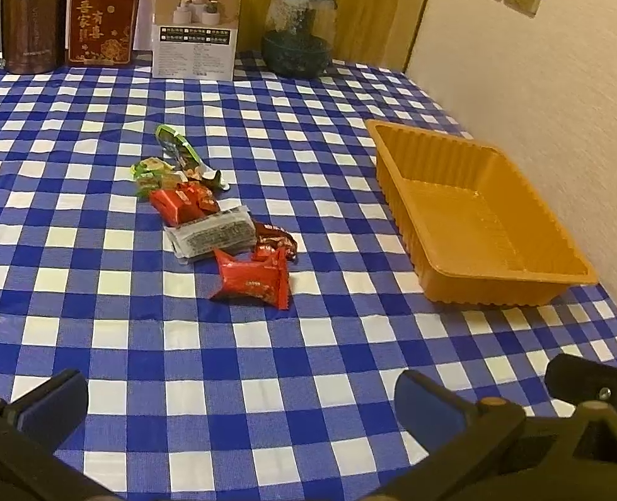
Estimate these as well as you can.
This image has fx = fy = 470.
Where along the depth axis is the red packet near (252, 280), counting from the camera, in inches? 14.9 inches
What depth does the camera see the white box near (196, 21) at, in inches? 25.7 inches
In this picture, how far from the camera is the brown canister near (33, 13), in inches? 22.6 inches
